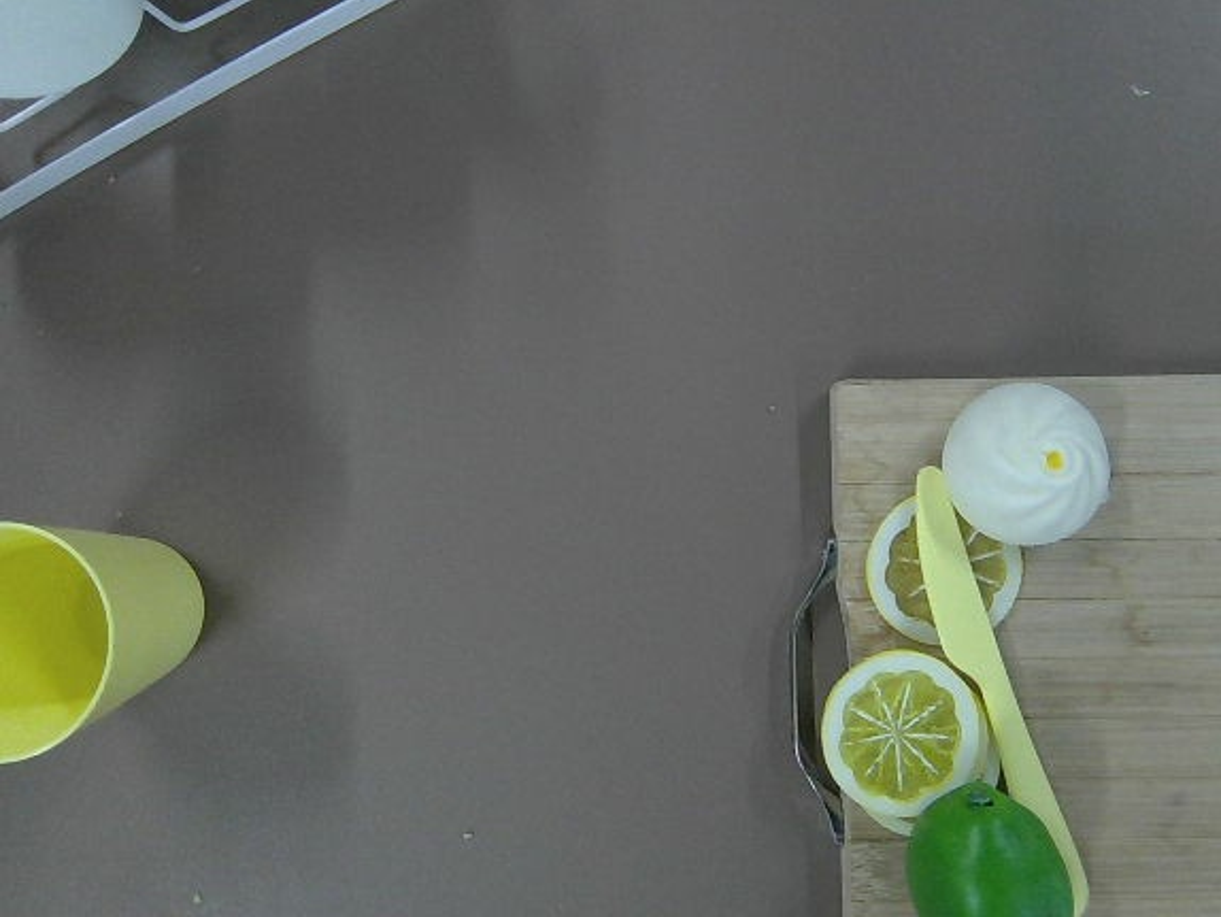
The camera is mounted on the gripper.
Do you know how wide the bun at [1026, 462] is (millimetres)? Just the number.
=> 56
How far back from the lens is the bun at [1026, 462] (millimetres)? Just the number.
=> 343
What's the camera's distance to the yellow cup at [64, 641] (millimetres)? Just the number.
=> 383
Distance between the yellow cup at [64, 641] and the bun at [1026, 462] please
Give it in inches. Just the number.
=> 14.5
